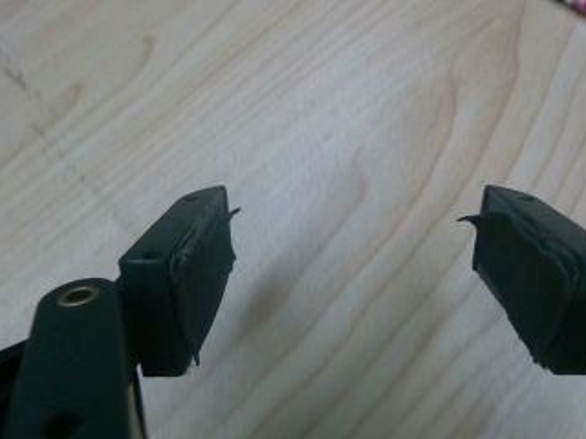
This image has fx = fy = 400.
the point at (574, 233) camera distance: 7.2 cm
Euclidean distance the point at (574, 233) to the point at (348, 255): 6.3 cm
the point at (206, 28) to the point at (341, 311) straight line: 12.7 cm
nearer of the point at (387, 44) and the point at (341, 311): the point at (341, 311)
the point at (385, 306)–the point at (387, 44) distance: 10.3 cm
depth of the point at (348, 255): 12.3 cm
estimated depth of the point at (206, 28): 16.6 cm
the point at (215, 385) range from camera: 11.3 cm
